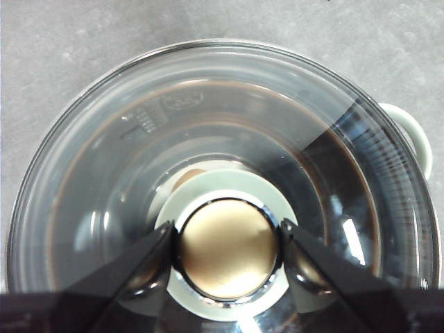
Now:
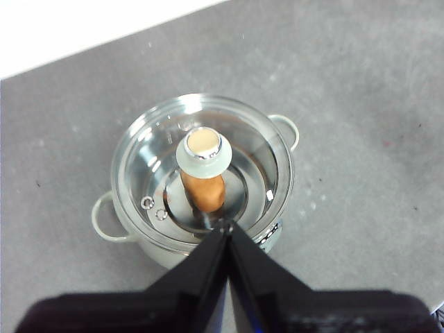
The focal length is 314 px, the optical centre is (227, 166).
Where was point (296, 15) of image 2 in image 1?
out of view
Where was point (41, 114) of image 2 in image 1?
out of view
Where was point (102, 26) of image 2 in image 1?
out of view
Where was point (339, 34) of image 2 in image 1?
out of view
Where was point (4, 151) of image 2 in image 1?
out of view
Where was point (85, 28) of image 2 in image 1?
out of view
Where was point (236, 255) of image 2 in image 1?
on the gripper
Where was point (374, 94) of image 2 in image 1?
out of view
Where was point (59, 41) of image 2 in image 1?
out of view
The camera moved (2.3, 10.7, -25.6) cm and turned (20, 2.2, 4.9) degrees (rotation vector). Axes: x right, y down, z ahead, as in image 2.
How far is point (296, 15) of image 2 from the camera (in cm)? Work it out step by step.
Match in image 1: out of view, so can't triangulate
Estimated depth ~ 79.2 cm
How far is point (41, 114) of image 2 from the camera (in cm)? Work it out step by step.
Match in image 1: out of view, so can't triangulate
Estimated depth ~ 63.4 cm
